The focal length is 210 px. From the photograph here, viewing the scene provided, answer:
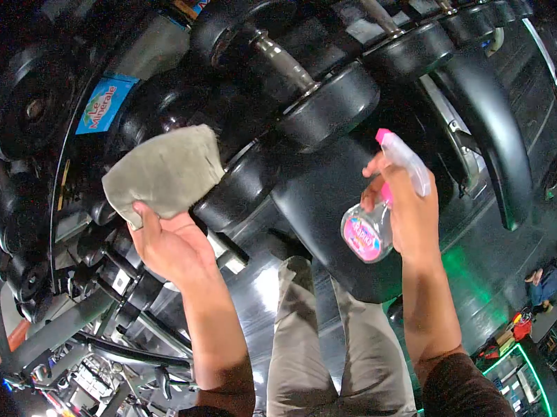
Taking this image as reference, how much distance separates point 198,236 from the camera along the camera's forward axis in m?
0.265

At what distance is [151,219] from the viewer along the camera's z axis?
0.747ft

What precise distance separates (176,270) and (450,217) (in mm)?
1206

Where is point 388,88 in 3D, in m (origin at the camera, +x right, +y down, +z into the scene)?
(0.395, -0.447, 0.617)

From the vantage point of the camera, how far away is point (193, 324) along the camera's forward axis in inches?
9.45

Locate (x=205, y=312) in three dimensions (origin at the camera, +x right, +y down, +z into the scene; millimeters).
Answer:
(-96, 131, 239)

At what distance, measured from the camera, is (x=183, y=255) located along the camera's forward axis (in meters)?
0.221

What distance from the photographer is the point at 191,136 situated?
0.819 feet

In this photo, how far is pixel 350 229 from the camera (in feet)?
0.979

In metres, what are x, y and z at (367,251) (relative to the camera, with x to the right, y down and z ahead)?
(0.127, 0.061, 0.282)

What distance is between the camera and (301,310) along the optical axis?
0.679 metres

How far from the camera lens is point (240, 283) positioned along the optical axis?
114.0 cm

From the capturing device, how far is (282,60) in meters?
0.278
